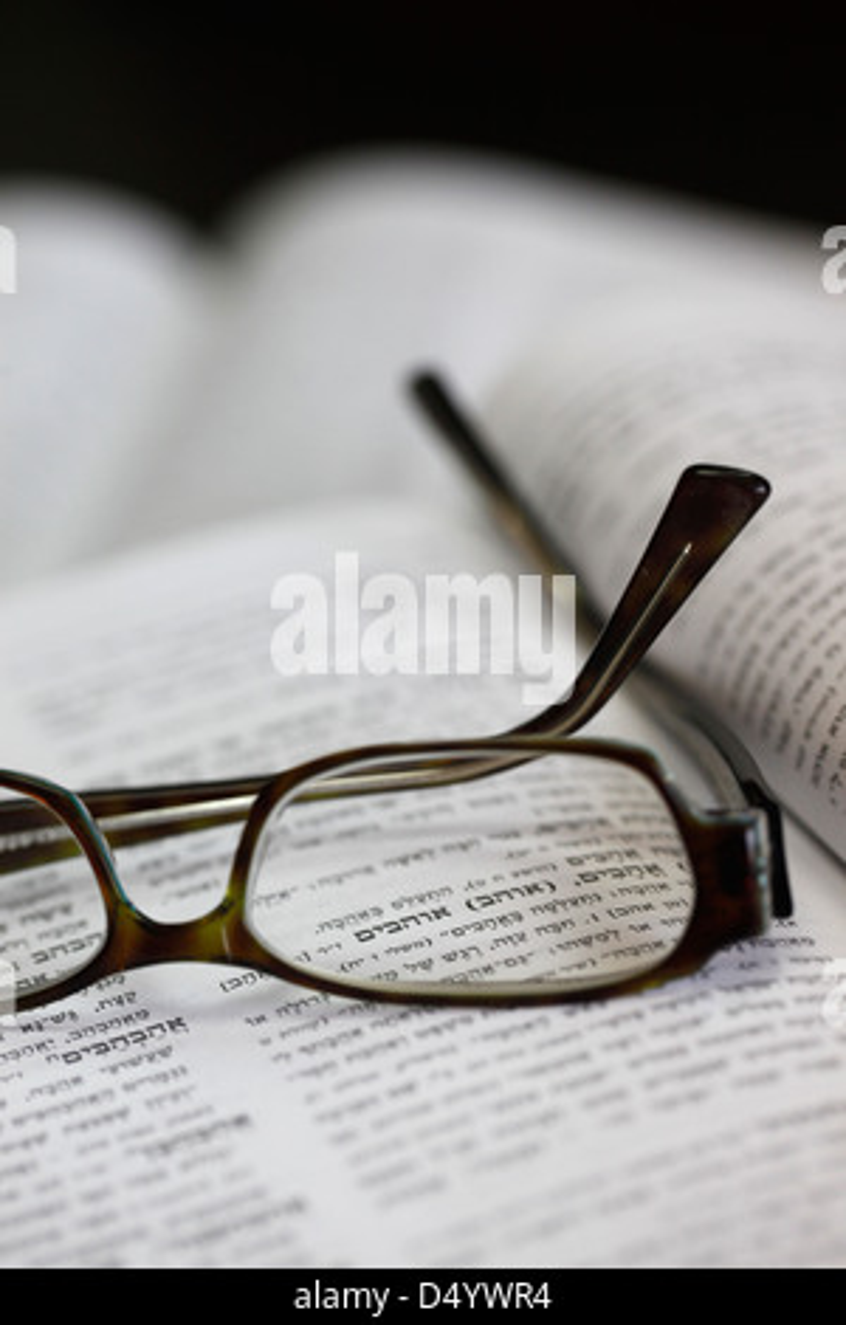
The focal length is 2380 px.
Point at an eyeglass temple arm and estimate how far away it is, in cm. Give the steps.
Pixel: (641, 601)
Endpoints: (427, 370), (788, 911)
Span in the image = sqrt((788 - 427)^2 + (911 - 370)^2) = 650 px
Actual span ≈ 8.8 cm
Depth = focal length * actual span / span in the image = 2380 * 8.8 / 650 = 32.2 cm
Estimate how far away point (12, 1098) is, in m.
0.29
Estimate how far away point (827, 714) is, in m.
0.33
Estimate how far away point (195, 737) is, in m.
0.35
